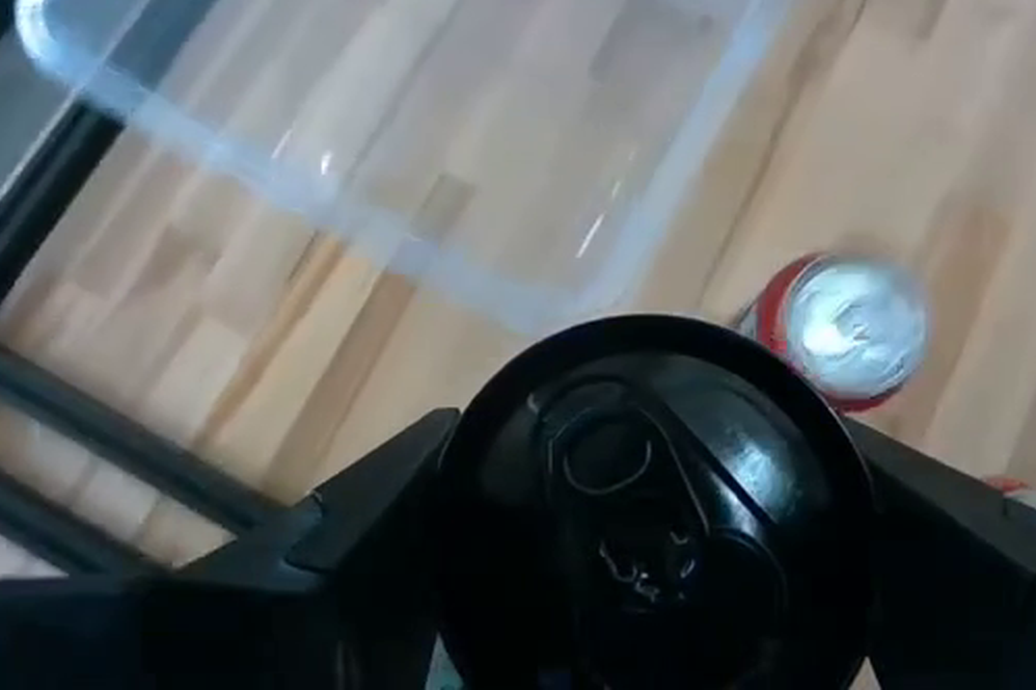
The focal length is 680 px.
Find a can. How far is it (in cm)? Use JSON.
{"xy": [835, 314], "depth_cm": 25.1}
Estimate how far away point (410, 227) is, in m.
0.386
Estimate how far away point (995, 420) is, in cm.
36.1
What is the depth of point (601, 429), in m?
0.080
